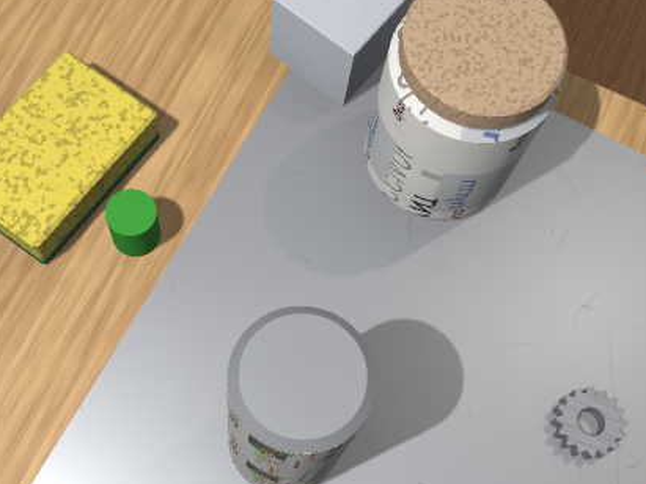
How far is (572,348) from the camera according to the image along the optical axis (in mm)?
484

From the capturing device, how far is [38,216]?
45.7 centimetres

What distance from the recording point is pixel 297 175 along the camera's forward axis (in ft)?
1.66

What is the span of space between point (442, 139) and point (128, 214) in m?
0.15

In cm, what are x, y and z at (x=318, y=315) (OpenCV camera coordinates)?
(-0.2, 2.6, 33.8)

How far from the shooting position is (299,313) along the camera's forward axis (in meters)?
0.34

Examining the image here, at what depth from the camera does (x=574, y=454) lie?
1.509 ft

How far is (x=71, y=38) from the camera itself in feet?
1.72

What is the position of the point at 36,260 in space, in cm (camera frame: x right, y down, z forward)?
(-14.3, 0.9, 47.5)

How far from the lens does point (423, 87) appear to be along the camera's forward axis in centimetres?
40.5

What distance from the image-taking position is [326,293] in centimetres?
48.3
